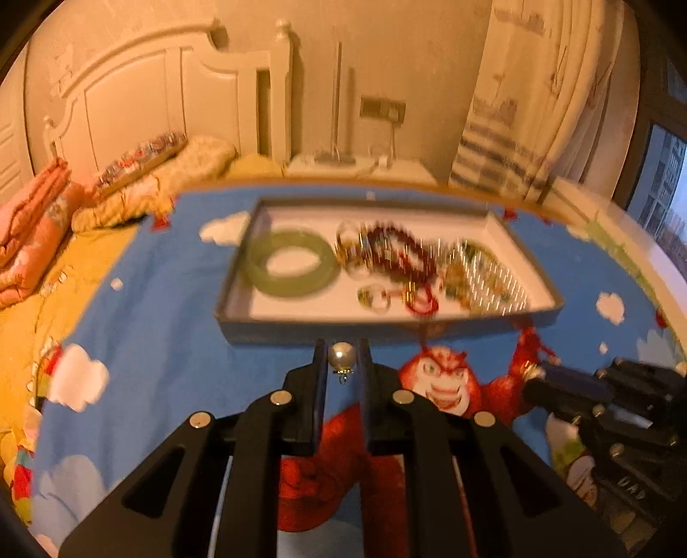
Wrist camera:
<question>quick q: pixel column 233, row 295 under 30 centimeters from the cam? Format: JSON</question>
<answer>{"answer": true}</answer>
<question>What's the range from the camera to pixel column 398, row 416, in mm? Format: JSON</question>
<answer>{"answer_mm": 74}</answer>
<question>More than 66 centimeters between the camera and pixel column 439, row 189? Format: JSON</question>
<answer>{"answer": false}</answer>
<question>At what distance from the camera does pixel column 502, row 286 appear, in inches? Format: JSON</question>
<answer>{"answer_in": 8.7}</answer>
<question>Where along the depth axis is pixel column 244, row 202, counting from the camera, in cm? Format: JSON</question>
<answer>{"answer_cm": 31.9}</answer>
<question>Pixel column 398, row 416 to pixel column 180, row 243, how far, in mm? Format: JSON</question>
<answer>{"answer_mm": 280}</answer>
